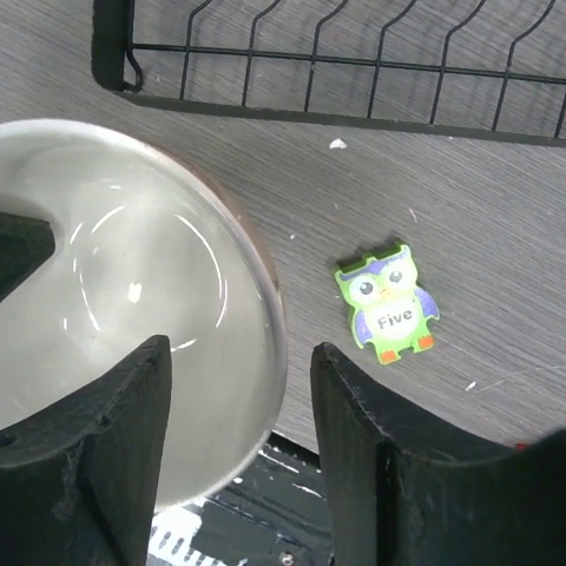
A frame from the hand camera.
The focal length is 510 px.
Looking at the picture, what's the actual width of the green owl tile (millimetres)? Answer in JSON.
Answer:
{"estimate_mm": 49}
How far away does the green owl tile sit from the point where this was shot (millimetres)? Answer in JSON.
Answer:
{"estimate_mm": 317}
